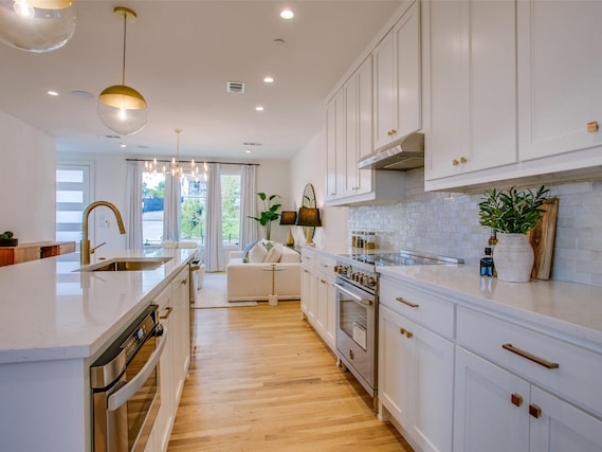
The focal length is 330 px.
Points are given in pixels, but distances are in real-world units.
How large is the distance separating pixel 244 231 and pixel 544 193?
687cm

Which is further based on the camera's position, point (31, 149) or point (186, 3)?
point (31, 149)

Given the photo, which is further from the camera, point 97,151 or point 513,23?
point 97,151

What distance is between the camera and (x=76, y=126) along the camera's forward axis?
5285 mm

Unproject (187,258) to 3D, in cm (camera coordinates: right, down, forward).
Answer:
(-88, 25, 256)

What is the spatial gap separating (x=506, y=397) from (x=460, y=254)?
116 cm

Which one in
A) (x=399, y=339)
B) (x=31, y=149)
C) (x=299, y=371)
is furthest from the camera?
(x=31, y=149)

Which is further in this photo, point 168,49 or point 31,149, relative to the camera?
point 31,149

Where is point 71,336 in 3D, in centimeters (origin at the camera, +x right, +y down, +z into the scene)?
(-54, 26, 77)

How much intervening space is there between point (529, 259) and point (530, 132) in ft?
1.85

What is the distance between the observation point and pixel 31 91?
3848 millimetres

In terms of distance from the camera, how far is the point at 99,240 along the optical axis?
7.53 metres

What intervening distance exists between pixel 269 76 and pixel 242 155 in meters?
4.34

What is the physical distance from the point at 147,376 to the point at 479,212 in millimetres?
1889

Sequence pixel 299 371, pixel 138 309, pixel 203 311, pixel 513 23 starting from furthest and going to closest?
1. pixel 203 311
2. pixel 299 371
3. pixel 513 23
4. pixel 138 309

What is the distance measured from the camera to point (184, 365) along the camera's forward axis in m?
2.36

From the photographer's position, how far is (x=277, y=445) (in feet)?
5.94

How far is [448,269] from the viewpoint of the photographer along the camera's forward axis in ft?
6.13

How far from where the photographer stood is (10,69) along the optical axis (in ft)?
10.7

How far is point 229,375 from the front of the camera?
2.63m

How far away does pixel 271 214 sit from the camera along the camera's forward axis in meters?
7.65

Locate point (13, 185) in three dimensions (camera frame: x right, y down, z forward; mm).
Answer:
(-4349, -609, 5016)

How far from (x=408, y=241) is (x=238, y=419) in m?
1.83
